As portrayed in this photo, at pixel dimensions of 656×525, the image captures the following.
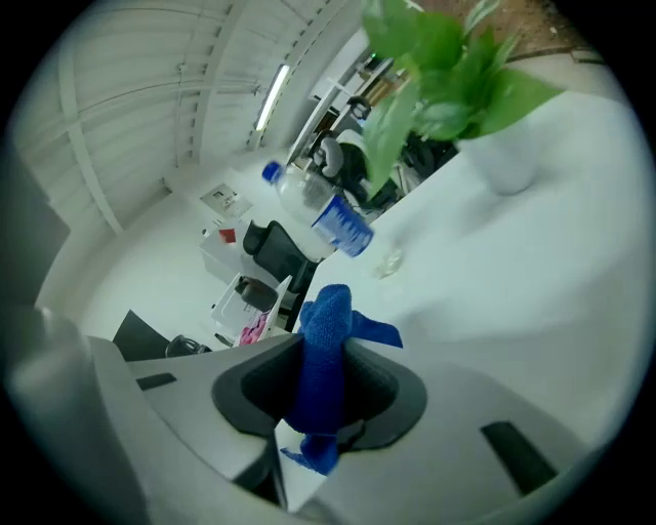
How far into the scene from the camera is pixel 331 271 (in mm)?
439

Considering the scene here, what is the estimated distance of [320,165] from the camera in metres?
1.202

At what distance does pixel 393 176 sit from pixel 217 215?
2082 millimetres

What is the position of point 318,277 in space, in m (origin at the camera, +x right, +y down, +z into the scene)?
(-0.026, 0.062, 0.506)

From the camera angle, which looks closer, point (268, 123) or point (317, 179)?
point (317, 179)

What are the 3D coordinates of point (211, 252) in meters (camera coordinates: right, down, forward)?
(-1.024, -0.050, 1.204)

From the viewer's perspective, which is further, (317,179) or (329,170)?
(329,170)

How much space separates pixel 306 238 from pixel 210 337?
1901 mm

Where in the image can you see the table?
(533, 278)

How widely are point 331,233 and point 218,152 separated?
3.478m

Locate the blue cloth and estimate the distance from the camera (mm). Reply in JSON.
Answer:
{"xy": [326, 350], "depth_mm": 84}

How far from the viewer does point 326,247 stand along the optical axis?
266.7cm

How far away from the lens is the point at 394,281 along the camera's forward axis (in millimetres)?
214

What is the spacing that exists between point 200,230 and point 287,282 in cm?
163.5

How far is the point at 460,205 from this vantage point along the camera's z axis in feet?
0.561

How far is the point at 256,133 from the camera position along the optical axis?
269.2cm

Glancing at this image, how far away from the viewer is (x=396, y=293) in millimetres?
196

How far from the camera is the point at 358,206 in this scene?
1.518 metres

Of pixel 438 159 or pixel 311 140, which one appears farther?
pixel 311 140
